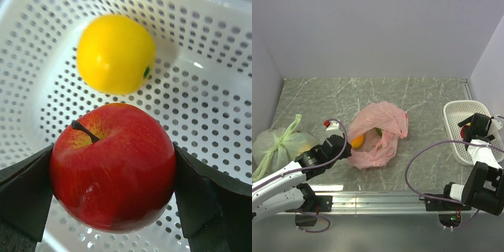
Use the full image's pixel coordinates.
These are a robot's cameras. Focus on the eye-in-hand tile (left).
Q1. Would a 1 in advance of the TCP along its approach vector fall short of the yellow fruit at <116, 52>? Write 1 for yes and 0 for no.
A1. 1

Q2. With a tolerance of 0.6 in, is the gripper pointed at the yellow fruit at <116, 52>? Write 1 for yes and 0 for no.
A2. 0

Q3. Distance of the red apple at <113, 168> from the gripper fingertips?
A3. About 0.049 m

